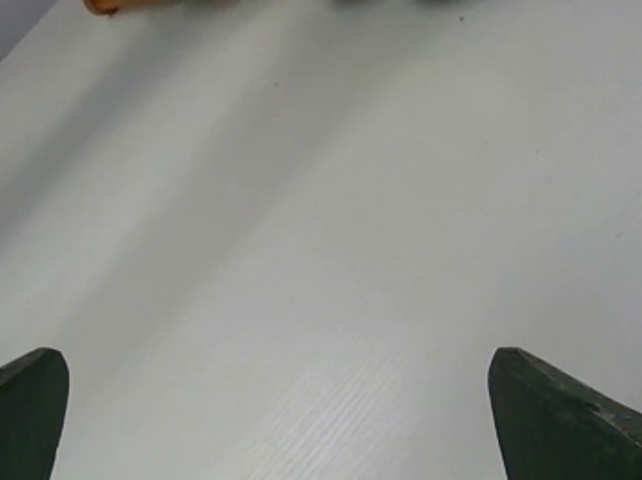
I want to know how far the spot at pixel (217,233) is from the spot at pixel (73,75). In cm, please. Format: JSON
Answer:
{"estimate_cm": 31.6}
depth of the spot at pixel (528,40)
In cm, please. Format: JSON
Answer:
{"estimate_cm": 45.3}
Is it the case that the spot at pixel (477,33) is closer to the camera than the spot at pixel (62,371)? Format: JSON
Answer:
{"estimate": false}
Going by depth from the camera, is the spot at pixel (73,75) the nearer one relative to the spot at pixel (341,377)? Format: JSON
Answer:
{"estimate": false}
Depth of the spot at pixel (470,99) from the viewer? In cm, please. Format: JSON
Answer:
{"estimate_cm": 45.2}
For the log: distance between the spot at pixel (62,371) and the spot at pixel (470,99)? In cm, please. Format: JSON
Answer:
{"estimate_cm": 35.8}
